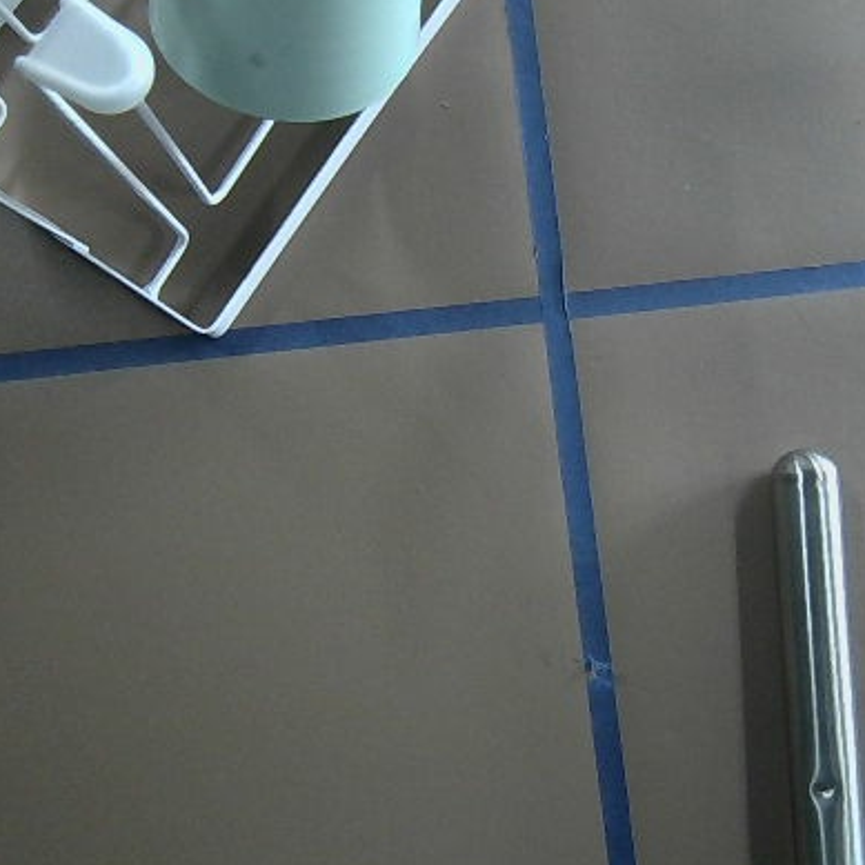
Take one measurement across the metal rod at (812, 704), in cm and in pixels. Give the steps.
Actual span ≈ 2.2 cm
Edges: (790, 706), (854, 702)
Apparent span = √((854 - 790)² + (706 - 702)²) = 64 px
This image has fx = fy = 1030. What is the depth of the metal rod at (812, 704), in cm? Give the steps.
Depth = focal length · actual span / apparent span = 1030 · 2.2 / 64 = 35.4 cm
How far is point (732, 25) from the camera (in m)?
0.39
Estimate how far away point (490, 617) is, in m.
0.37
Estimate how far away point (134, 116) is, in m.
0.37
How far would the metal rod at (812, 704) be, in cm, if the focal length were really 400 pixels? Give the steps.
Depth = focal length · actual span / apparent span = 400 · 2.2 / 64 = 13.8 cm
